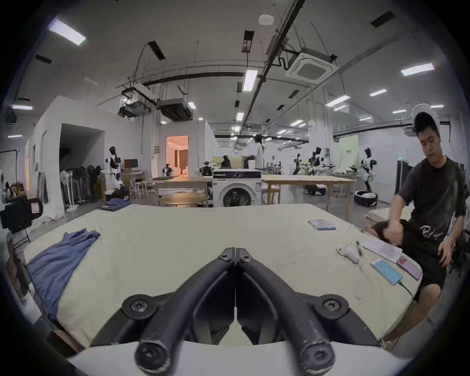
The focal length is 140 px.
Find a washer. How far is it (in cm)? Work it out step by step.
Pixel: (235, 187)
Opposite edges: (212, 187), (261, 187)
Span in the image = 261 - 212 = 49 px
Real span: about 58.1 cm
Distance from the camera = focal length * real span / span in the image = 140 * 58.1 / 49 = 166.0 cm
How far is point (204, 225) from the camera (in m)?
0.784
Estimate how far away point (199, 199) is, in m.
1.914
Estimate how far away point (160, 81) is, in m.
3.062
